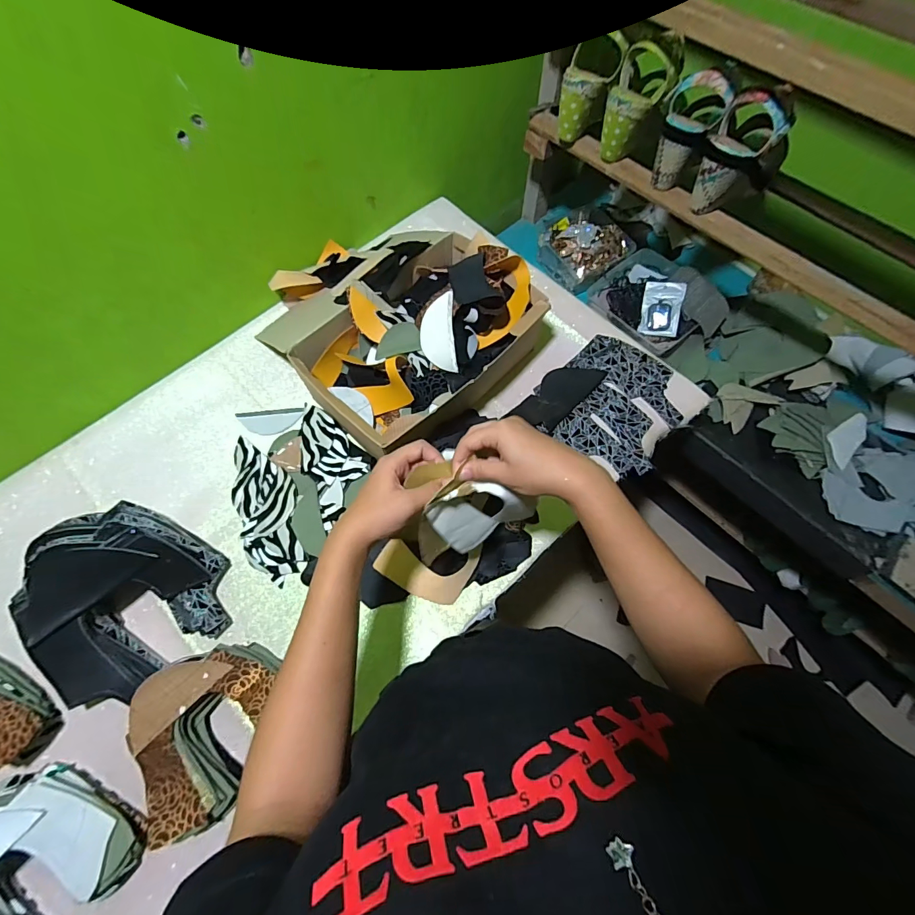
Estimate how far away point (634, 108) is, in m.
0.588
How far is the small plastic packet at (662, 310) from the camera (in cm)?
78.6
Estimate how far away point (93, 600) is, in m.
0.457
